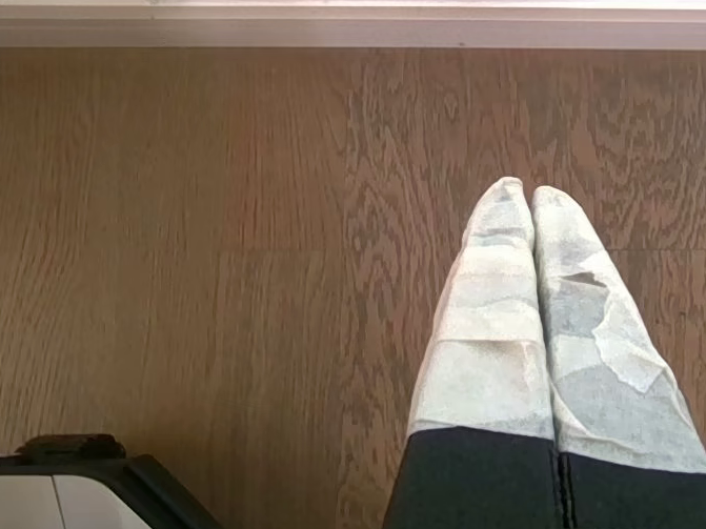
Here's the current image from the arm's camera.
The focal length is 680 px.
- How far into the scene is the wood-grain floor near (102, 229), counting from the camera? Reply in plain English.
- The photo places the wood-grain floor near (102, 229) at a depth of 75.4 centimetres.
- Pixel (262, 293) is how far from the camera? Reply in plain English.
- Pixel (262, 293) is at a depth of 71.8 centimetres.
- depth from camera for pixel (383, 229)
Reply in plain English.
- Measured from the camera, pixel (383, 229) is 70.8 centimetres away.
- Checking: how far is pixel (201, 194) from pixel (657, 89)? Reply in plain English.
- The real-world distance between pixel (201, 194) and pixel (657, 89) is approximately 50.1 centimetres.
